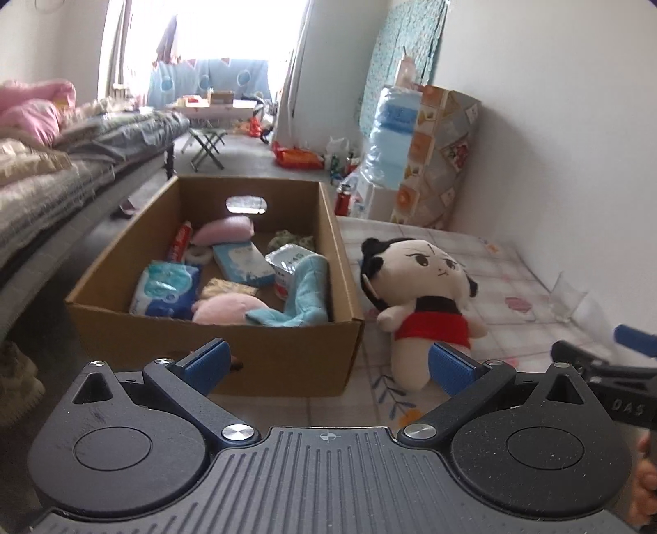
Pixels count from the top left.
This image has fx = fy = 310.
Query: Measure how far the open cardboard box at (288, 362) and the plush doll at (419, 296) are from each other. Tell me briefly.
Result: It comes to 6.7 inches.
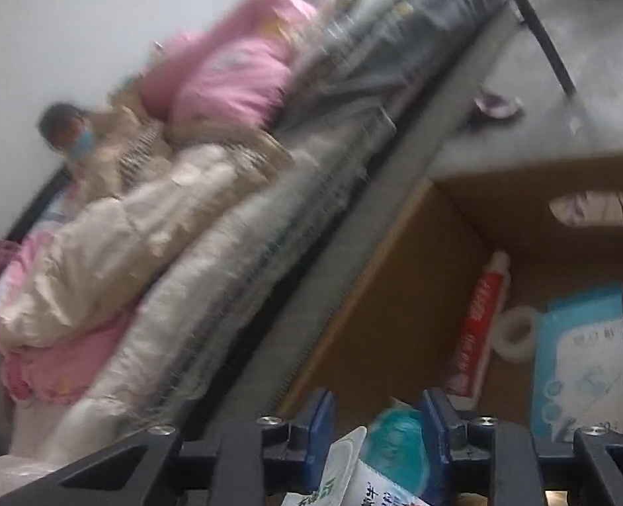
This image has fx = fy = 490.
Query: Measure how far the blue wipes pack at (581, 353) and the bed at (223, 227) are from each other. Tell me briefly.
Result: It comes to 20.3 inches.
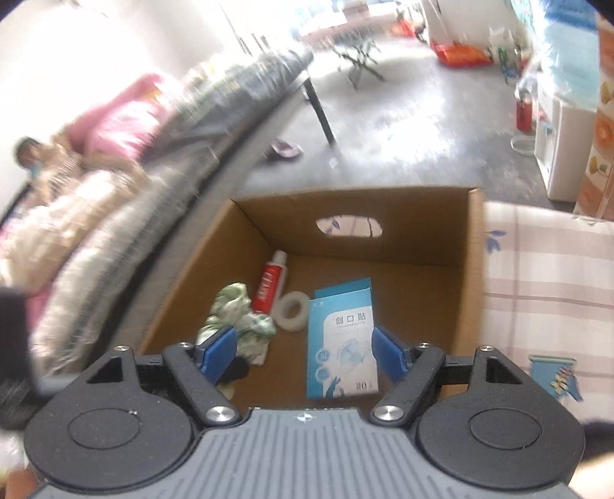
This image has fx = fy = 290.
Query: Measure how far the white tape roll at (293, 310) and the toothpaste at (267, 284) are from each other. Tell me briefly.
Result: It comes to 1.8 inches.
